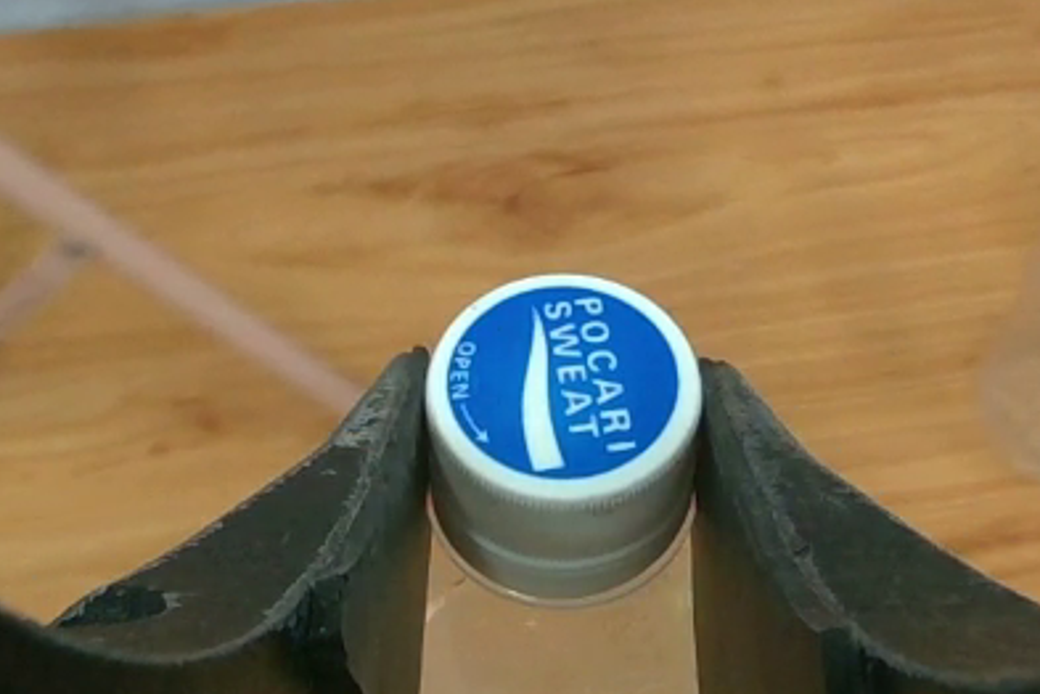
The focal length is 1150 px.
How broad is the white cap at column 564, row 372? roughly 3 cm
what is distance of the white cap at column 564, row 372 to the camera 12 cm.
